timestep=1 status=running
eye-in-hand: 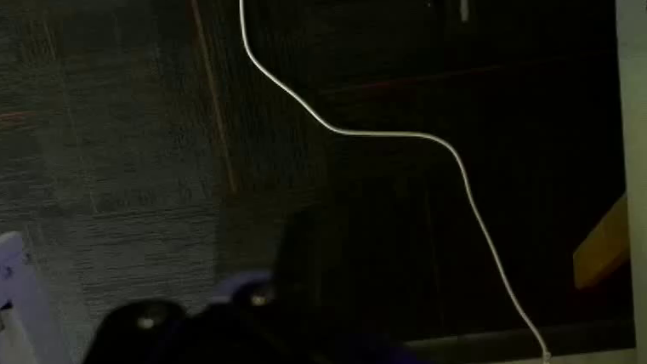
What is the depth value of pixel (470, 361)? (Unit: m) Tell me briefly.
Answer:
About 1.48 m from the camera.
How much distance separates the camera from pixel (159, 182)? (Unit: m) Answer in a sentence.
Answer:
The depth is 1.48 m.
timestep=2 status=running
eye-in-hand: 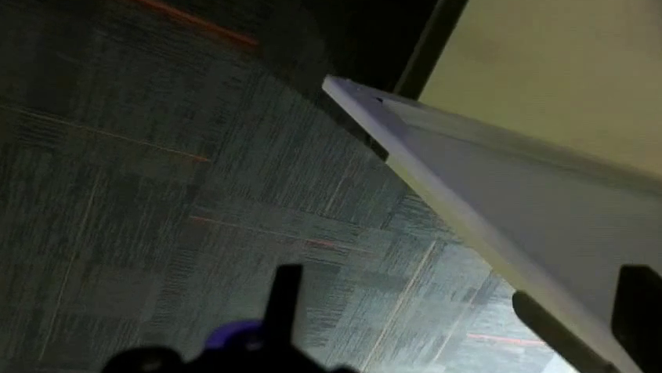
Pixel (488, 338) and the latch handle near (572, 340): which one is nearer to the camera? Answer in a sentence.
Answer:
The latch handle near (572, 340) is nearer.
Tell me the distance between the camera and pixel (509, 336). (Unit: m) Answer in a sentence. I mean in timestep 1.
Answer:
It's roughly 1.49 m from the lens.
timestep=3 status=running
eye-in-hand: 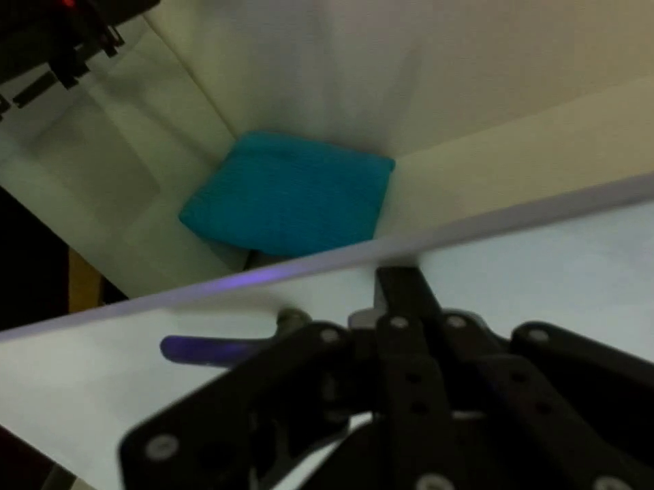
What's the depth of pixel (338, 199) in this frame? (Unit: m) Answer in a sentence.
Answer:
It's 1.29 m away.
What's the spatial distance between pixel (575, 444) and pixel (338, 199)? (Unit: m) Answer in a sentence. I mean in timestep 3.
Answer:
My estimate is 1.22 m.
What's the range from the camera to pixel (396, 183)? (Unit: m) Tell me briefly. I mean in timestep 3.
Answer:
Roughly 1.40 m.
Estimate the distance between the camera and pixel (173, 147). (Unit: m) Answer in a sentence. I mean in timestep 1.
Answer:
The depth is 1.45 m.
